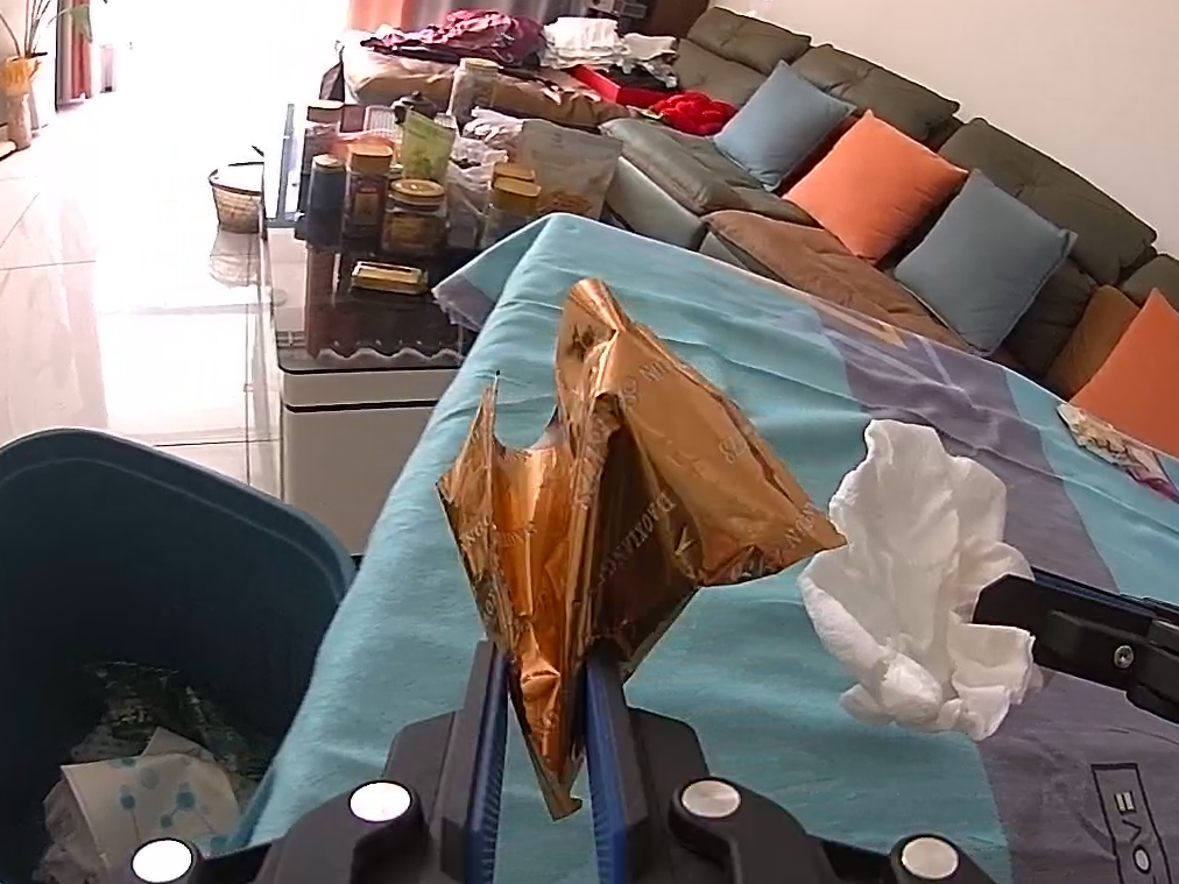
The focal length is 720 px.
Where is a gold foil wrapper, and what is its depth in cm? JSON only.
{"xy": [651, 493], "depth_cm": 10.9}
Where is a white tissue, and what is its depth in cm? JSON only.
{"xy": [950, 551], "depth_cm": 16.8}
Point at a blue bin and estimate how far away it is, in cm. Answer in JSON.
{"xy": [225, 561], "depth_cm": 28.4}
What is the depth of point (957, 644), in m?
0.17
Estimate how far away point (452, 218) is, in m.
1.02
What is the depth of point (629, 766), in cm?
8.6
